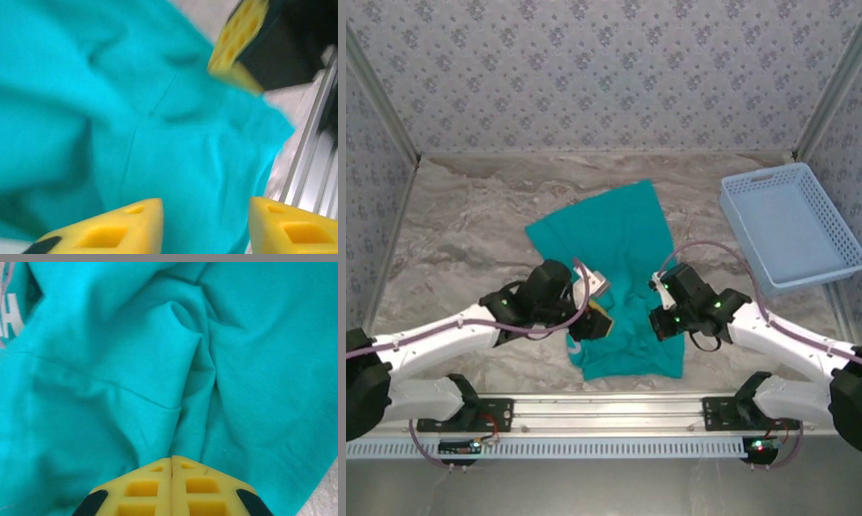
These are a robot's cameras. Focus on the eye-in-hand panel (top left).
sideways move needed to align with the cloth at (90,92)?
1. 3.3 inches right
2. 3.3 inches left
2
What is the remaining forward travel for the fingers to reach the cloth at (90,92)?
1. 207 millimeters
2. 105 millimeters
2
